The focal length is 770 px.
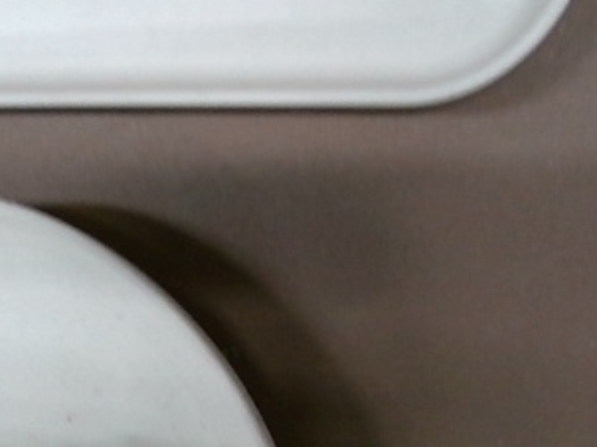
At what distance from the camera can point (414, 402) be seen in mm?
185

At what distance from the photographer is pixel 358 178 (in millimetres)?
184

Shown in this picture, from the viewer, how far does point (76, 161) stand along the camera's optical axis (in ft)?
0.688

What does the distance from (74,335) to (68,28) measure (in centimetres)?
8.4

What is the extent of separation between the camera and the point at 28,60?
8.25 inches

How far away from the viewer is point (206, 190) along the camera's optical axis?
19.7 cm

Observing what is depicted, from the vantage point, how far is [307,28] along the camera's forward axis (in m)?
0.182

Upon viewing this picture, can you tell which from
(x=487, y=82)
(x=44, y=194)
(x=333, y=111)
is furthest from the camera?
(x=44, y=194)

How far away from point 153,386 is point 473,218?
93 mm

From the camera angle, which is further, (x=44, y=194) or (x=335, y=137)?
(x=44, y=194)

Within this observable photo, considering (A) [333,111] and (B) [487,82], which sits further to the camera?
(A) [333,111]

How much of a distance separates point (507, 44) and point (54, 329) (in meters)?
0.139

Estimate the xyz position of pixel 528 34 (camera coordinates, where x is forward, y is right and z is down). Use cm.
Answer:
(16.1, 4.7, -3.8)

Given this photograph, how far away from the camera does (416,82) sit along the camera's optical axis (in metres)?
0.175

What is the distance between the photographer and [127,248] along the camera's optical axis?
8.14 inches

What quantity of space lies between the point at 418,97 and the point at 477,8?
0.022m

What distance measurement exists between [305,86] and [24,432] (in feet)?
0.428

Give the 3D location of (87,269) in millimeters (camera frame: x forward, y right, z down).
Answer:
(201, -56, 12)

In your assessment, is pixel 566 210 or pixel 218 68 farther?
pixel 218 68

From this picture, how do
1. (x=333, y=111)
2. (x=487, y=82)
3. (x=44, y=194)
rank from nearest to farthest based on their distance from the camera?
(x=487, y=82) → (x=333, y=111) → (x=44, y=194)

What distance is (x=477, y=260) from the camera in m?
0.177

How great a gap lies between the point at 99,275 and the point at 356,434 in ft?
0.256

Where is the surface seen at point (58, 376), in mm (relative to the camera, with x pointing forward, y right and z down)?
(213, -69, 44)
